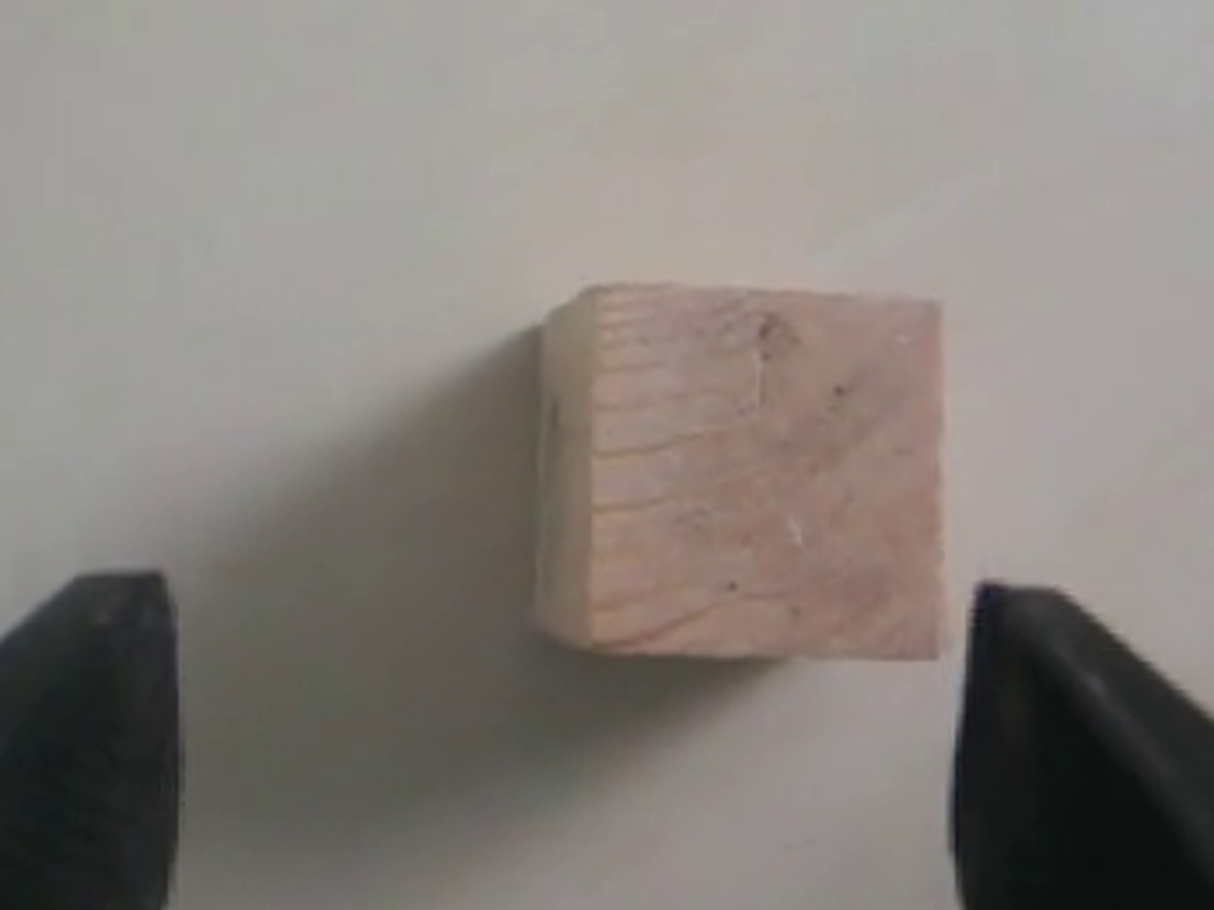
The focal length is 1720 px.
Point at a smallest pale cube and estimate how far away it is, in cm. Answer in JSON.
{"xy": [743, 439], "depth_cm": 18.0}
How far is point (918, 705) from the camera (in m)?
0.219
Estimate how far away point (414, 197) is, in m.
0.219
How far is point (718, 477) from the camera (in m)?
0.179
